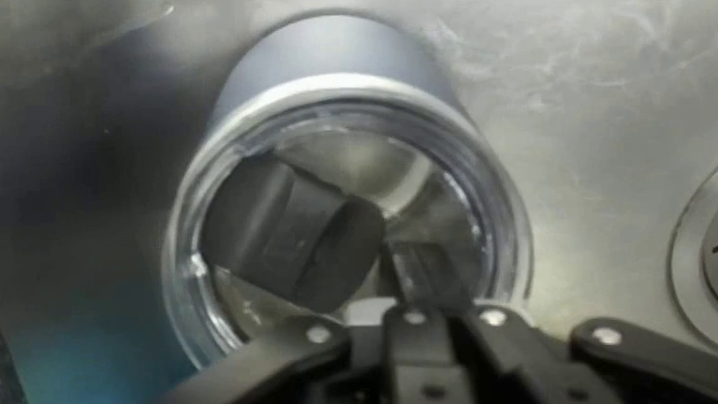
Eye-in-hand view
Tell me the distance between the spot at [204, 301] and the spot at [331, 265]. Give it in centimetres. Roughly is fine.

Around 3 cm

Identify whichever of the spot at [476, 117] and the spot at [324, 138] lies farther from the camera.

The spot at [476, 117]

the depth at the spot at [399, 234] (centimetres)? Roughly is fine.

Around 18 cm

am i right that the spot at [331, 265] is further from camera than the spot at [449, 279]
(yes/no)

Yes

Please compute the straight-line distance between the spot at [399, 234] and the spot at [476, 117]. Give it in centimetres. Roughly is fine.

Around 11 cm

At what distance from the camera does the spot at [204, 301] appear (centimetres)? Roughly is fine.

Around 17 cm

If I'm looking through this camera, how far away is the spot at [81, 87] (centimetres)? Roughly is fine.

Around 22 cm

